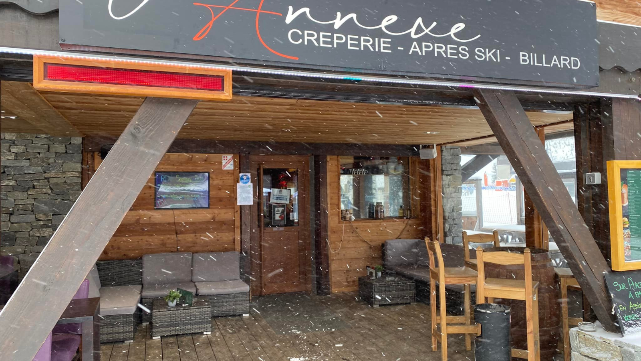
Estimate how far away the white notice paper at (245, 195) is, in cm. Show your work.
Endpoints: (244, 183), (244, 205)
Physical span ≈ 30.5 cm
Span in the image = 205 − 183 = 22 px
Focal length ≈ 460 px
Depth = focal length × physical span / span in the image = 460 × 30.5 / 22 = 637.7 cm
